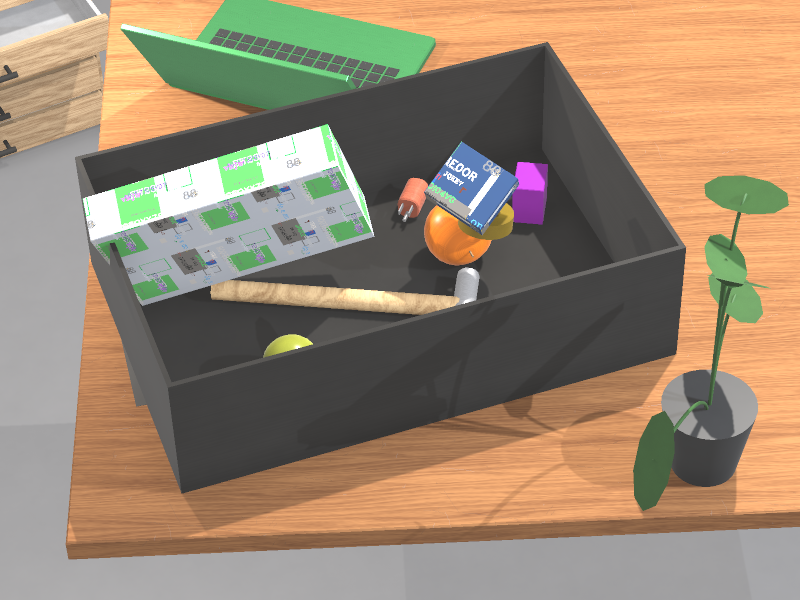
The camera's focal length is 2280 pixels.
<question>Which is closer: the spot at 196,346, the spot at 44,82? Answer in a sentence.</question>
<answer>When the spot at 196,346 and the spot at 44,82 are compared by distance to the camera, the closer is the spot at 196,346.</answer>
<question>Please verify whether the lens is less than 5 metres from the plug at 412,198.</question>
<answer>yes</answer>
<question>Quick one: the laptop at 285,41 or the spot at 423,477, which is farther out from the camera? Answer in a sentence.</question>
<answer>Depth comparison of the spot at 423,477 and the laptop at 285,41: the farther is the laptop at 285,41.</answer>
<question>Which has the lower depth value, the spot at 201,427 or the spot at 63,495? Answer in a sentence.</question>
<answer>Between the spot at 201,427 and the spot at 63,495, the lens is nearest to the spot at 201,427.</answer>
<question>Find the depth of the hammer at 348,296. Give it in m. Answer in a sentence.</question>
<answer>The depth at the hammer at 348,296 is 2.70 metres.</answer>
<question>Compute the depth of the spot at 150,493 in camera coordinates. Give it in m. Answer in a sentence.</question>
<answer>The depth of the spot at 150,493 is 2.52 metres.</answer>
